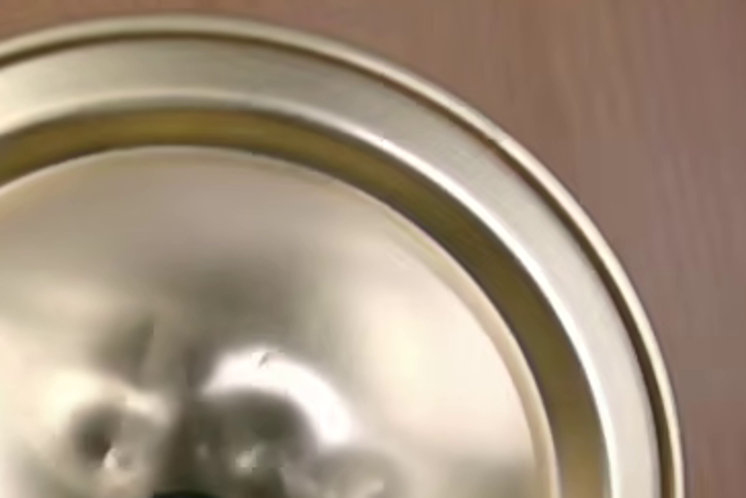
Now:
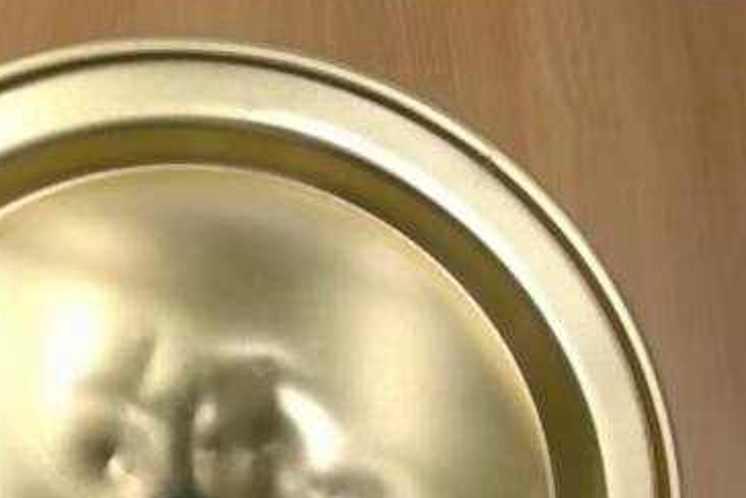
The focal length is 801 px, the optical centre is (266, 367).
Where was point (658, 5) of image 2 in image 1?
out of view
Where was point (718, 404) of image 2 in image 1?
out of view
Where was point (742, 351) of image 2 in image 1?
out of view
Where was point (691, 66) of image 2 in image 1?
out of view
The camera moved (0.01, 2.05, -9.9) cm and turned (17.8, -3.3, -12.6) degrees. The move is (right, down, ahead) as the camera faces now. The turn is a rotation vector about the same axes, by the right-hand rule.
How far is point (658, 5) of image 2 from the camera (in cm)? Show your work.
In image 1: out of view, so can't triangulate
Depth ~ 40.4 cm
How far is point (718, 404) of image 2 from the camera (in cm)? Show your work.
In image 1: out of view, so can't triangulate
Depth ~ 34.9 cm
